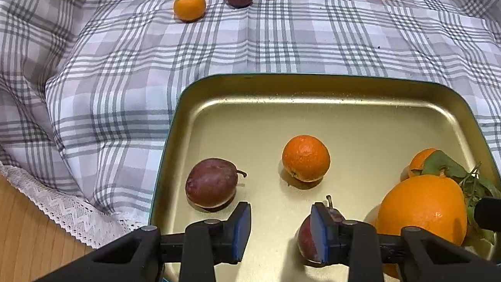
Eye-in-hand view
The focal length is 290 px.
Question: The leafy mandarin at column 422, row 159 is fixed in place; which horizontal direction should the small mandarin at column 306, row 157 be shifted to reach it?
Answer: Right

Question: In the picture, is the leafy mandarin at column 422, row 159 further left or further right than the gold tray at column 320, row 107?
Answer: Right

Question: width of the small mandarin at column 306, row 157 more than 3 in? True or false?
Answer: False

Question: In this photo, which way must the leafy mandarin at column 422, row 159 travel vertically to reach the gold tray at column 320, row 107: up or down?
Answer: Up

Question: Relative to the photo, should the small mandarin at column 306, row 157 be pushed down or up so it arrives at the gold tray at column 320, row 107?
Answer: Up

